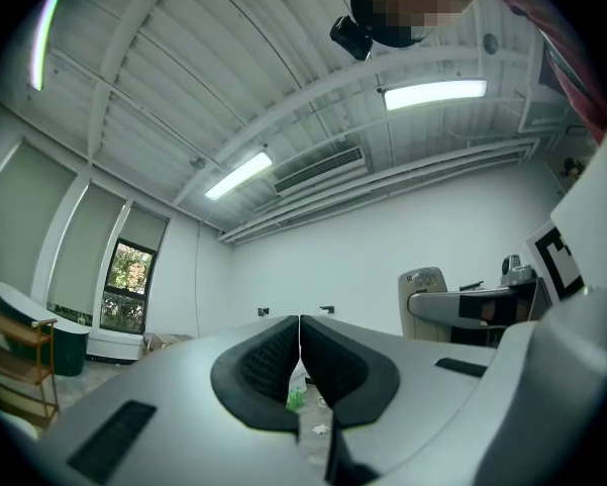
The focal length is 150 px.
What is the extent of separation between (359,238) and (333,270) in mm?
647

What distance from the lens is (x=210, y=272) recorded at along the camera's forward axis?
3184 mm

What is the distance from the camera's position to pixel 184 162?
188.9cm

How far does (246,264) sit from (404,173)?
11.632ft

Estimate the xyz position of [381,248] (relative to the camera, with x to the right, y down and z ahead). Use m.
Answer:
(1.169, 0.075, 2.152)

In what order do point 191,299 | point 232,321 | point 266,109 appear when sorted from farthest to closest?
point 232,321
point 191,299
point 266,109

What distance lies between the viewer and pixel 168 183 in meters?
2.188

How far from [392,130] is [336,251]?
6.460 ft

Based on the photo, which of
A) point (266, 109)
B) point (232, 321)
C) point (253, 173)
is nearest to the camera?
point (266, 109)

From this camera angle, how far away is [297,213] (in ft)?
8.698

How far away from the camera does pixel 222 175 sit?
7.354 ft

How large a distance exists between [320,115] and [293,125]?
1.165 feet

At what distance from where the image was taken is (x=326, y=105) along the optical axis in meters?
1.385

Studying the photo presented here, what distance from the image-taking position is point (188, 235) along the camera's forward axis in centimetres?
290.9

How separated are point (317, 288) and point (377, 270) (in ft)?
3.193

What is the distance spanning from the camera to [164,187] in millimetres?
2258

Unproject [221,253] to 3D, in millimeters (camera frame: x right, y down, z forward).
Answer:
(-2068, 255, 3568)

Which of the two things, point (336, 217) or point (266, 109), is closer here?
point (266, 109)

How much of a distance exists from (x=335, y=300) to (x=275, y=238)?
179.9 cm

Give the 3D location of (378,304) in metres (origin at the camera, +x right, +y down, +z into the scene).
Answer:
(1.038, 0.854, 1.910)

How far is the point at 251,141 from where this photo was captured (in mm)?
1776

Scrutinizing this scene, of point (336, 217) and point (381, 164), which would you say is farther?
point (336, 217)

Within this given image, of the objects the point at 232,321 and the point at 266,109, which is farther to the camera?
the point at 232,321
